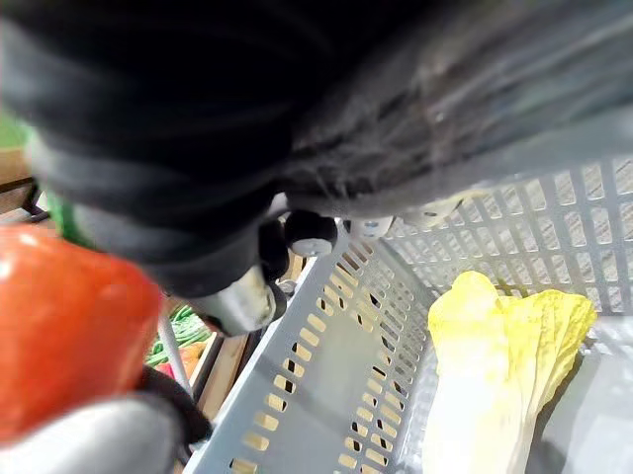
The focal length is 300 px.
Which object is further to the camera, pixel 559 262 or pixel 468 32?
pixel 559 262

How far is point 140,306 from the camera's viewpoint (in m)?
0.092

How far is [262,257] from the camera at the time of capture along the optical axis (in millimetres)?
97

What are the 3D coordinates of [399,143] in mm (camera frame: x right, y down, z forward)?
(18, -21, 61)

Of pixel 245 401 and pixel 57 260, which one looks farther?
pixel 245 401

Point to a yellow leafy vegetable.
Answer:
(494, 346)

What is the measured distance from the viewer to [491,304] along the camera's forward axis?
0.776 feet

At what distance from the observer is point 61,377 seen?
81 mm

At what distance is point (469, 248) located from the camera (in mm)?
248

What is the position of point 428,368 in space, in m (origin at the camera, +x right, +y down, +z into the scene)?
(0.115, 0.115, 0.291)

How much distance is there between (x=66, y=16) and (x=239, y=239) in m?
0.045

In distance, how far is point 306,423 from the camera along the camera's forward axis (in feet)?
0.692

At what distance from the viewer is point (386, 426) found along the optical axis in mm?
265

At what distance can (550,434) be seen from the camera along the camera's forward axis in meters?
0.233

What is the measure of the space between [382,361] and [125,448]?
226mm

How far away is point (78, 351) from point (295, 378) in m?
0.148

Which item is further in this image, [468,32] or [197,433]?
[197,433]

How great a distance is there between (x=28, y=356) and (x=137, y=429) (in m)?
0.034
